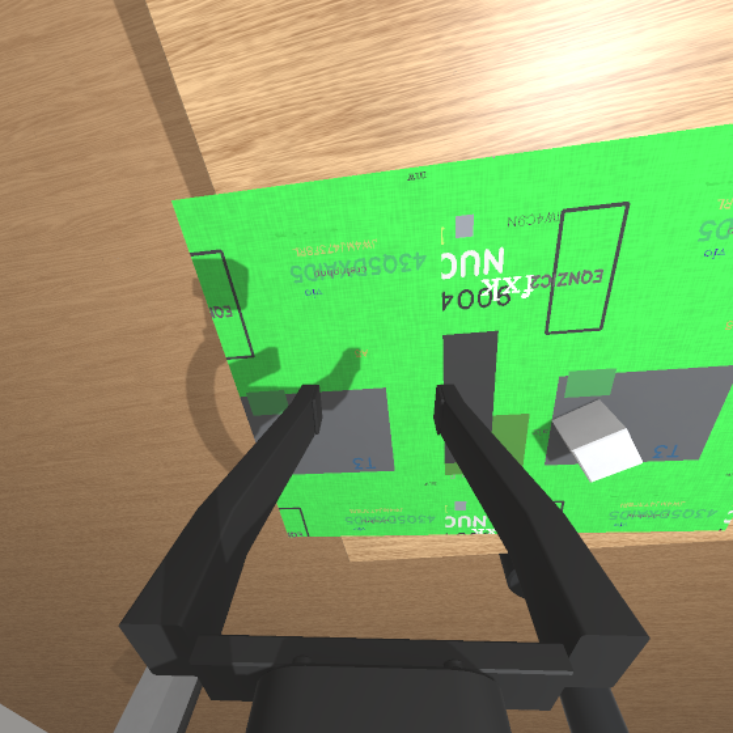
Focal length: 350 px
* **distance from camera to the spot at pixel (63,470):** 64 inches
* **distance from camera to the spot at pixel (577,416):** 13 inches
* **distance from camera to the spot at pixel (130,87):** 35 inches
* **distance from camera to the block at (597,440):** 12 inches
